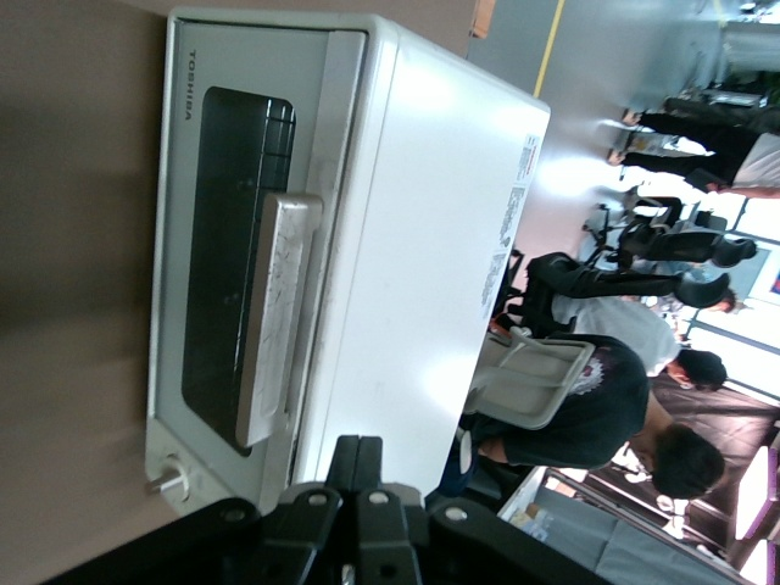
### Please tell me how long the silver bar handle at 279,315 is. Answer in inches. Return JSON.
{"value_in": 5.2}

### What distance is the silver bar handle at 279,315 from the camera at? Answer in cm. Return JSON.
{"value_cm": 22.9}

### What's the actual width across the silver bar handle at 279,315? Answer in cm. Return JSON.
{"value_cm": 2.5}

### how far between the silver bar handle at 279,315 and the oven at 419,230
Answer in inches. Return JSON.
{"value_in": 3.7}

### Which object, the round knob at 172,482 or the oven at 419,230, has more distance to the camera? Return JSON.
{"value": "round knob"}

